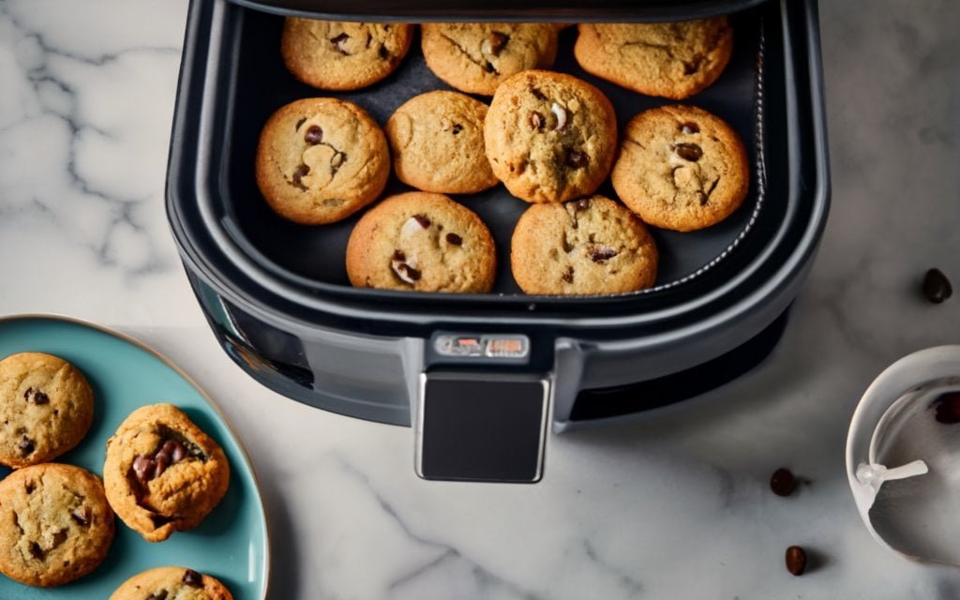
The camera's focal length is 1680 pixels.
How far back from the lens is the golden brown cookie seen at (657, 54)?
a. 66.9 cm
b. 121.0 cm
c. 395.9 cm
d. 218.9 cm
a.
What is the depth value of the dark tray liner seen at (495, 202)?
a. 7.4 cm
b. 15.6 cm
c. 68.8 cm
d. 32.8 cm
c.
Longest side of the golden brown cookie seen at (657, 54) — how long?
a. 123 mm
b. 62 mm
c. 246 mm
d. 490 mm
b.
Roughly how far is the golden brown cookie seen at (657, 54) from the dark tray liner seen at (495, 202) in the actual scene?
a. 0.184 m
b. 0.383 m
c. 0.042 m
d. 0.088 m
d.
